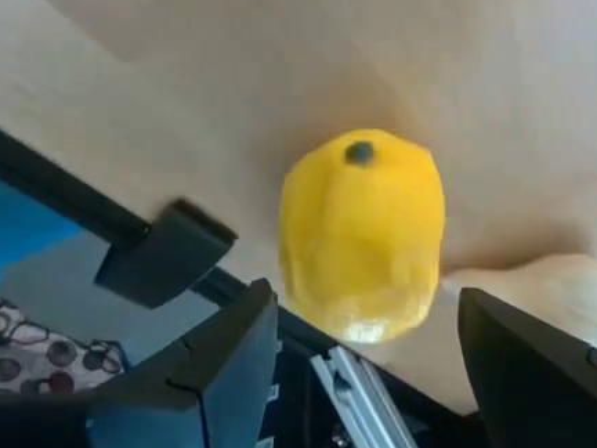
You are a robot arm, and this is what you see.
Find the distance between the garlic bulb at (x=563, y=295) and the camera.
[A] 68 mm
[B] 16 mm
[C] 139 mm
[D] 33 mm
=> C
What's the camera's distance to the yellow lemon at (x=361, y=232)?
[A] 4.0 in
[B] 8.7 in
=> A
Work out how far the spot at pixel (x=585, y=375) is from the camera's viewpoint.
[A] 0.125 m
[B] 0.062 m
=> B
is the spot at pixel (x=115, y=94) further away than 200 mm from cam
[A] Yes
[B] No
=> B
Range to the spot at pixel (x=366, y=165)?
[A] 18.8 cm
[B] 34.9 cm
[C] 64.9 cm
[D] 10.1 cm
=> D
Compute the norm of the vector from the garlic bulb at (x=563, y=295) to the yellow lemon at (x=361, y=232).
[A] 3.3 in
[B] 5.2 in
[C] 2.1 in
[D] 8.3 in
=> A
